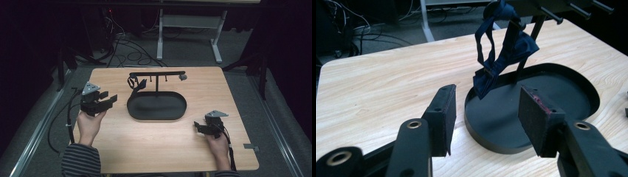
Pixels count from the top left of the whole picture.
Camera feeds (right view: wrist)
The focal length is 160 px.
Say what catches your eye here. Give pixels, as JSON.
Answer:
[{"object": "hanging bow tie", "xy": [500, 51]}]

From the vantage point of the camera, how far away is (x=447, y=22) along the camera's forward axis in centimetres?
179.6

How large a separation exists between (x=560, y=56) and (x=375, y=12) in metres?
1.596

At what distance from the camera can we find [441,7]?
195.5 cm

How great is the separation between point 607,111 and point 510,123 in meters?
0.225

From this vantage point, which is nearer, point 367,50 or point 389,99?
point 389,99

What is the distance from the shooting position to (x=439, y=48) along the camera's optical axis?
44.5 cm

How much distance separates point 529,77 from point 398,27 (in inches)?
64.76

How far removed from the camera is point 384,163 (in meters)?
0.061

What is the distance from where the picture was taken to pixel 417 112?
309 mm

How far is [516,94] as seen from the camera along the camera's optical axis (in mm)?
356

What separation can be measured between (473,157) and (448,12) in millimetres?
2017

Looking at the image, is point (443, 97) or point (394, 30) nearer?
point (443, 97)

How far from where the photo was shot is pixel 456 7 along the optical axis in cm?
204.1

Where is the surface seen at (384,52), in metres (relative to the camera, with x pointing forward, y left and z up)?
(0.414, 0.226, 0.093)

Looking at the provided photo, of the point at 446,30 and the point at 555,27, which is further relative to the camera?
the point at 446,30

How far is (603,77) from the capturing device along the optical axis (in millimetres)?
425

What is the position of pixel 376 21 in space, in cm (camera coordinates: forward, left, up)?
(161.2, 96.7, 67.4)
